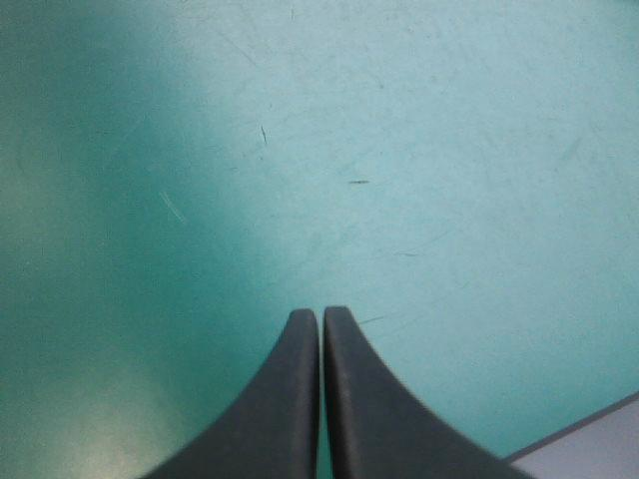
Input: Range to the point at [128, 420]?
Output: Roughly 18.1 cm.
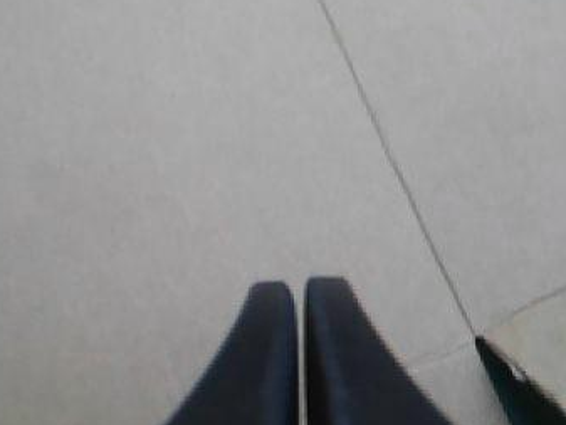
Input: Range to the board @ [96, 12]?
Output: Roughly 23.5 cm.
